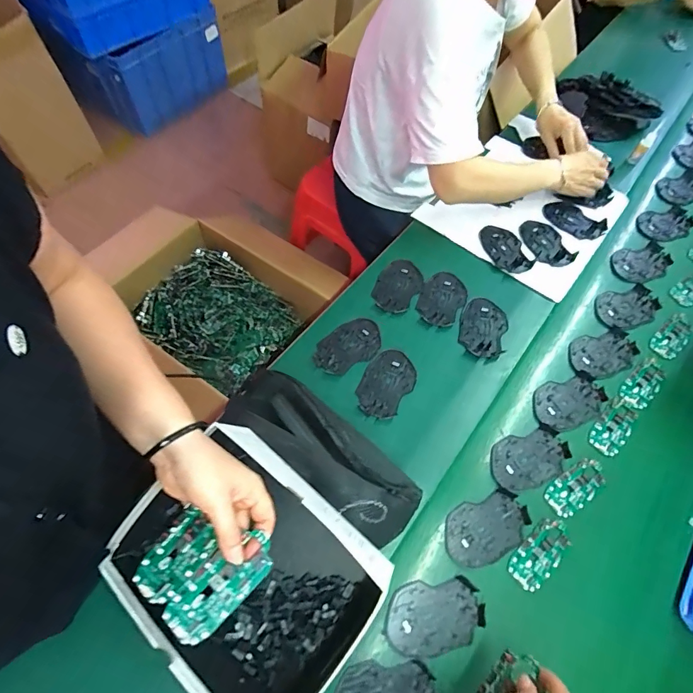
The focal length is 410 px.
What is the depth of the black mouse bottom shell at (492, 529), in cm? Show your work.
Edges: (445, 522), (530, 522)
Physical size ≈ 11.2 cm
Size in pixels = 530 - 445 = 85 px
Depth = focal length × physical size / size in pixels = 410 × 11.2 / 85 = 54.0 cm
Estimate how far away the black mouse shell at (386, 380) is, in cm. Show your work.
Edges: (405, 355), (364, 414)
Physical size ≈ 11.0 cm
Size in pixels = √((405 - 364)² + (414 - 355)²) = 72 px
Depth = focal length × physical size / size in pixels = 410 × 11.0 / 72 = 62.6 cm
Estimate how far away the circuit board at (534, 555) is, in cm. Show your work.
Edges: (563, 524), (515, 581)
Physical size ≈ 9.6 cm
Size in pixels = √((563 - 515)² + (581 - 524)²) = 75 px
Depth = focal length × physical size / size in pixels = 410 × 9.6 / 75 = 52.5 cm
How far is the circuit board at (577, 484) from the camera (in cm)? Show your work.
Edges: (548, 505), (601, 466)
Physical size ≈ 9.1 cm
Size in pixels = √((601 - 548)² + (505 - 466)²) = 66 px
Depth = focal length × physical size / size in pixels = 410 × 9.1 / 66 = 56.5 cm
